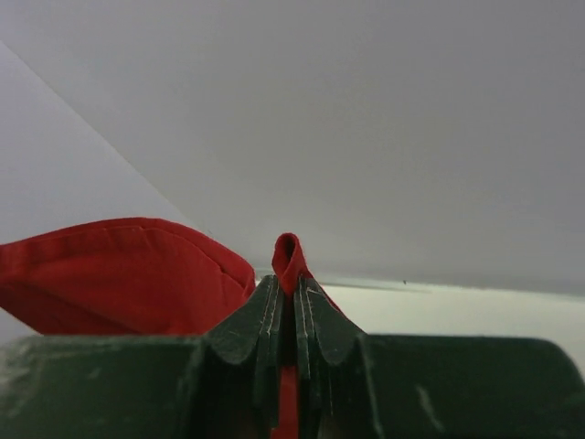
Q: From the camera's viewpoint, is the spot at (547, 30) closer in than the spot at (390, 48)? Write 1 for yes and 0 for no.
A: 1
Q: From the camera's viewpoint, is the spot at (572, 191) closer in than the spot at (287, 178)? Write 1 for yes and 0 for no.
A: 1
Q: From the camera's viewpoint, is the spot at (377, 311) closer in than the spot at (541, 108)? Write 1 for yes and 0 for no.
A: 0
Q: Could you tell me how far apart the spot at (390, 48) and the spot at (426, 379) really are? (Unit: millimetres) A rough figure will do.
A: approximately 443 millimeters
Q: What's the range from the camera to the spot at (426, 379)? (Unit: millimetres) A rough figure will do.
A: approximately 30 millimeters
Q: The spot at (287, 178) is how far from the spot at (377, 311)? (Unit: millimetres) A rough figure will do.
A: approximately 337 millimeters
